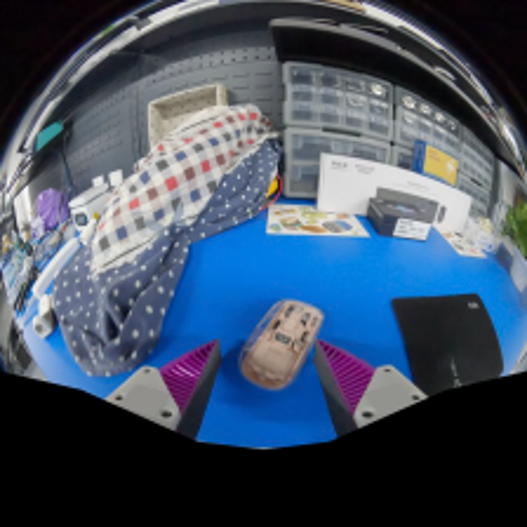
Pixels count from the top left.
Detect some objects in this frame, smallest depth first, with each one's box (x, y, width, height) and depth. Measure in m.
polka dot checkered cloth: [54, 132, 228, 244], 0.198 m
small black box: [367, 195, 71, 45], 0.364 m
white cardboard box: [318, 153, 155, 80], 0.426 m
printed paper card: [266, 205, 103, 33], 0.439 m
clear plastic drawer cabinet: [285, 129, 106, 69], 0.444 m
beige woven basket: [148, 85, 80, 61], 0.508 m

